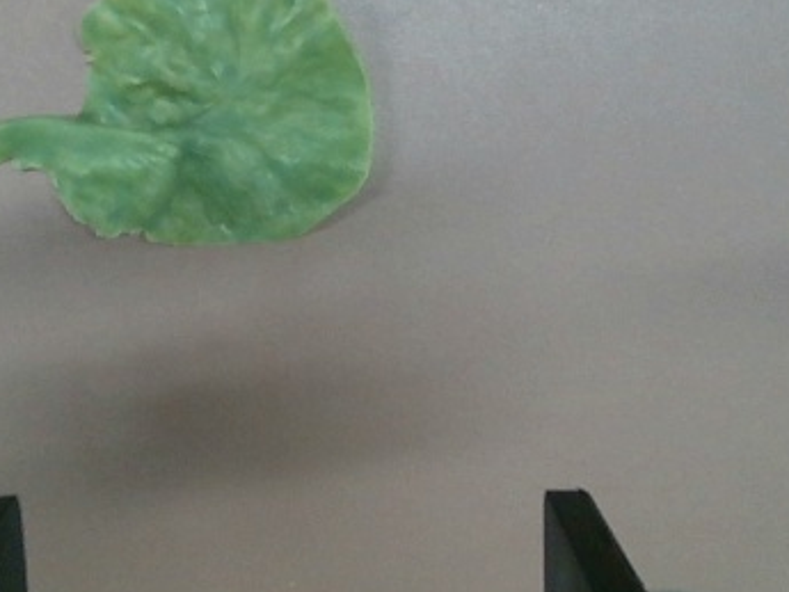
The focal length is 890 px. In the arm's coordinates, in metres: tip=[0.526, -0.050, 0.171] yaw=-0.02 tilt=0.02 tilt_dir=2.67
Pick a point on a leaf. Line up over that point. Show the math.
Leaf: pixel (225, 126)
Spot straight below the gripper: (320, 289)
Gap right in the image ≈ -0.034 m
Gap up in the image ≈ 0.062 m
Image right, in the arm's axes = (cos(yaw), sin(yaw)) = (cos(-0.02), sin(-0.02)) = (1.000, -0.020)
Image up, in the arm's axes = (-sin(yaw), cos(yaw)) = (0.020, 1.000)
Move = gap right · image right + gap up · image up = -0.034 · (1.000, -0.020) + 0.062 · (0.020, 1.000) = (-0.033, 0.063) m
Target = tip + move = (0.526, -0.050) + (-0.033, 0.063) = (0.493, 0.013) m
Length of the move = √((-0.033)² + 0.063²) = 0.071 m
Already lined up (within 0.02 m)? 0.071 ≥ 0.02, so no
